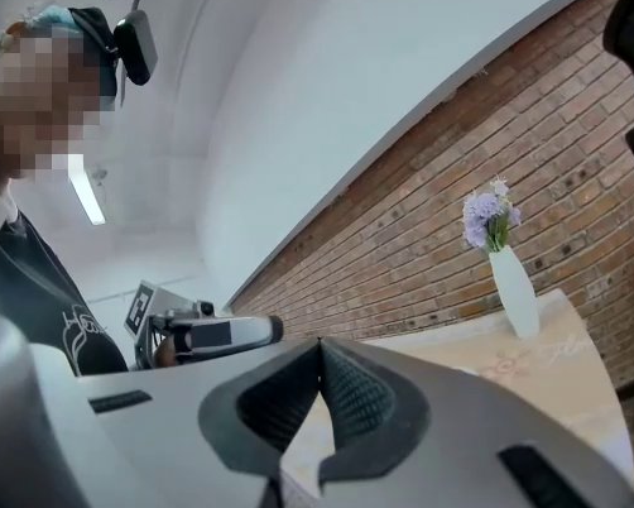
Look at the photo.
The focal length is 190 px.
**how far is it the spot at <433, 319> to the spot at <485, 268>
1) 1.0 feet 2) 0.6 feet**
1) 1.0 feet

**From where this photo was taken, how far away is the spot at <264, 274>?
1) 5.8 feet 2) 12.1 feet 3) 25.3 feet 4) 2.8 feet**
1) 5.8 feet

**Estimate depth: the spot at <308, 279>.
1) 8.1 feet 2) 4.3 feet 3) 28.7 feet 4) 15.2 feet**
2) 4.3 feet

**Find the distance between the spot at <226, 176> and the camera.
1) 11.9 feet 2) 2.5 feet 3) 5.4 feet**
3) 5.4 feet

**Camera distance of the spot at <485, 268>?
1) 1.8 feet 2) 1.1 feet 3) 3.0 feet**
1) 1.8 feet

**The spot at <460, 199> is how far from the camera?
1) 4.3 feet 2) 1.9 feet 3) 2.8 feet 4) 1.2 feet**
2) 1.9 feet

**Next: the spot at <198, 286> or the spot at <433, 319>, which is closer to the camera?
1) the spot at <433, 319> 2) the spot at <198, 286>**
1) the spot at <433, 319>

